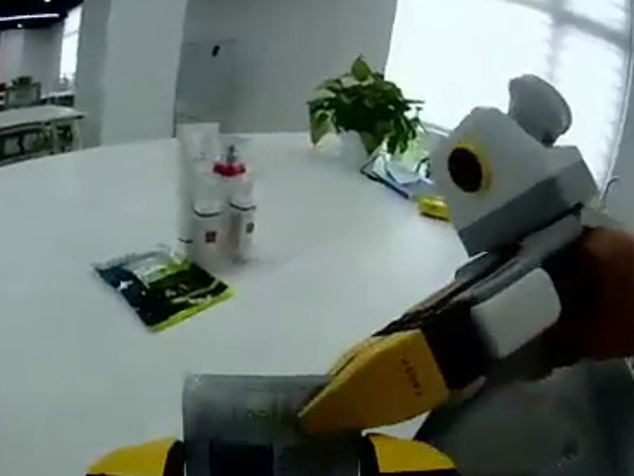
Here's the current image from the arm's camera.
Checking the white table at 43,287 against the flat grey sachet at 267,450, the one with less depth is the flat grey sachet.
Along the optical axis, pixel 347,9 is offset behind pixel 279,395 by 237.1 cm.
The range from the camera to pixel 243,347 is 34.8 cm.
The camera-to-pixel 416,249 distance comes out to 67.7 cm.
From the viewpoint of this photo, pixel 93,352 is 28.8 cm away.
